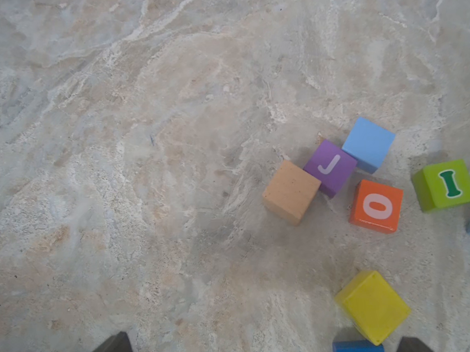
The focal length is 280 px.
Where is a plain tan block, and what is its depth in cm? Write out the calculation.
Position in the image: (291, 191)
Opposite edges: (271, 180), (309, 204)
Apparent size = √((309 - 271)² + (204 - 180)²) = 45 px
Real size ≈ 3.0 cm
Depth = focal length × real size / apparent size = 280 × 3.0 / 45 = 18.7 cm
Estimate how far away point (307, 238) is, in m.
0.209
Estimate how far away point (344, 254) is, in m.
0.204
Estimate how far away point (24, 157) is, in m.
0.243
